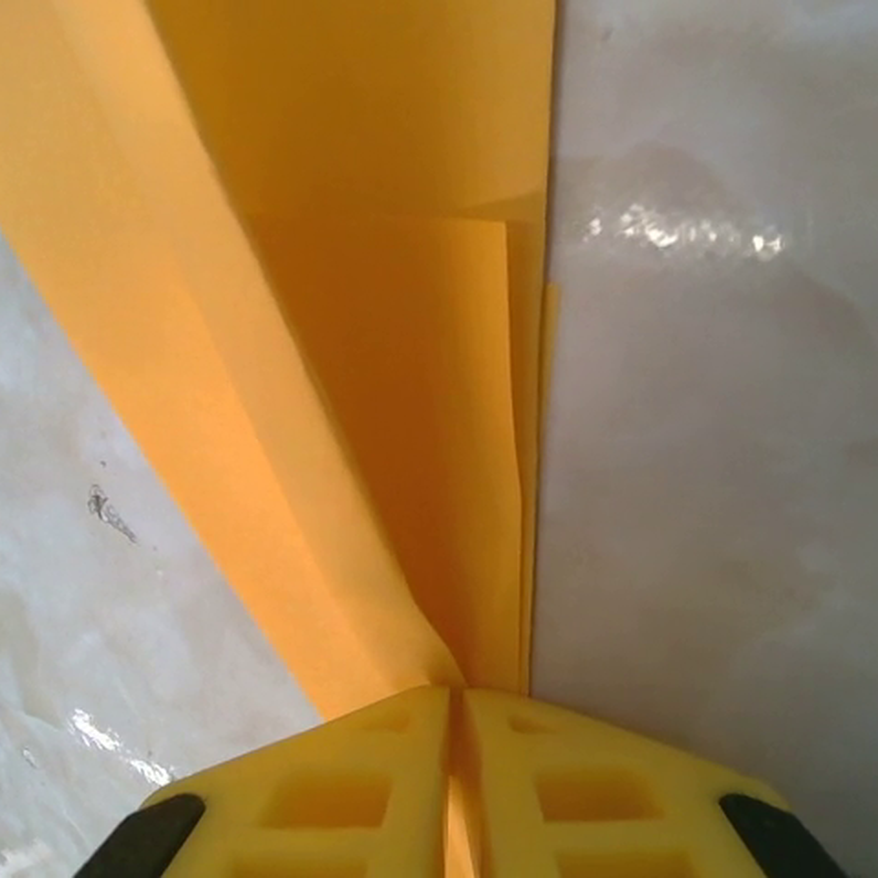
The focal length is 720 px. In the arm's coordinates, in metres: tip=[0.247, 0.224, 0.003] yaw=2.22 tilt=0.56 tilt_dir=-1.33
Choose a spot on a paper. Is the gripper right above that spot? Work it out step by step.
Paper: pixel (372, 330)
Where the gripper would land: (468, 718)
Gap right in the image ≈ -0.008 m
Gap up in the image ≈ 0.051 m
Image right, in the arm's axes = (cos(yaw), sin(yaw)) = (cos(2.22), sin(2.22)) = (-0.605, 0.797)
Image up, in the arm's axes = (-sin(yaw), cos(yaw)) = (-0.797, -0.605)
Move = gap right × image right + gap up × image up = -0.008 × (-0.605, 0.797) + 0.051 × (-0.797, -0.605) = (-0.036, -0.037) m
Goal = tip + move = (0.247, 0.224) + (-0.036, -0.037) = (0.211, 0.187) m
Distance to move = √((-0.036)² + (-0.037)²) = 0.052 m
Lined up (within 0.02 m)? 0.052 ≥ 0.02, so no
